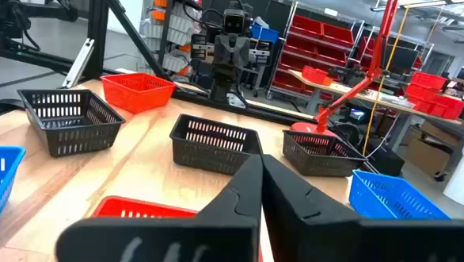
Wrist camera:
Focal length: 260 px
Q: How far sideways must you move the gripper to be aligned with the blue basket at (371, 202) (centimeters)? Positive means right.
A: +19.8
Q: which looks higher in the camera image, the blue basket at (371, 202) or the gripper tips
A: the gripper tips
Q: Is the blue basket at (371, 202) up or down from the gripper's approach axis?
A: down
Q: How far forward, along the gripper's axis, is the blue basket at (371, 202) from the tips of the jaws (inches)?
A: 8.9
